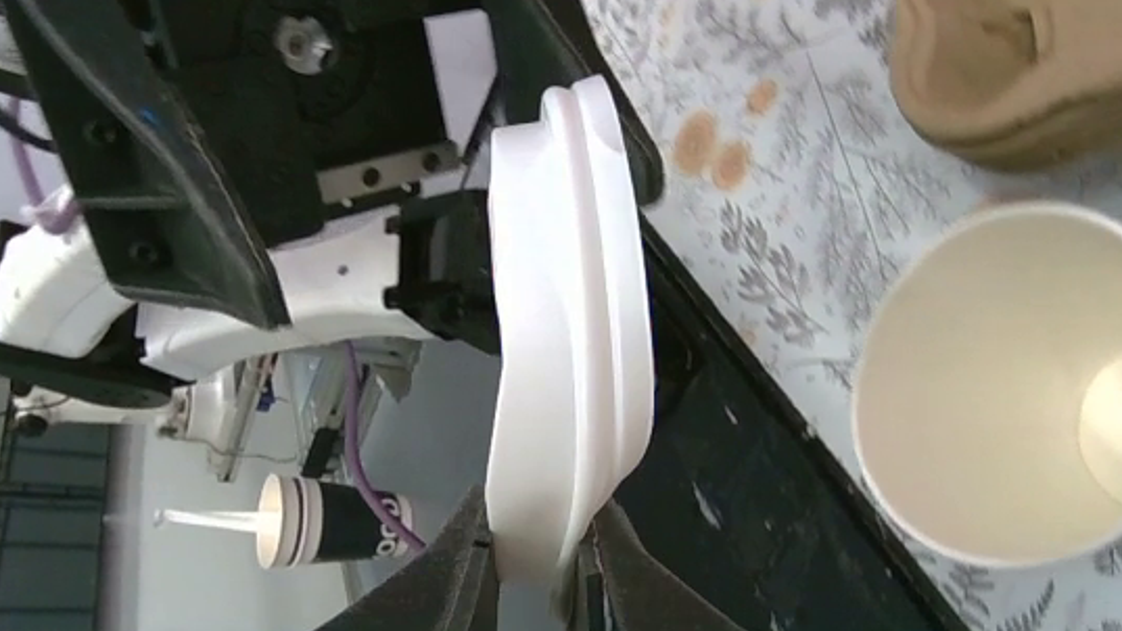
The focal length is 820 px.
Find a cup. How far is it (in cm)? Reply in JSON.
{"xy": [1035, 381], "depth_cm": 26.3}
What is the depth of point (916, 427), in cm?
23.2
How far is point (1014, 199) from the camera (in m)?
0.316
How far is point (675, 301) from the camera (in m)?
0.495
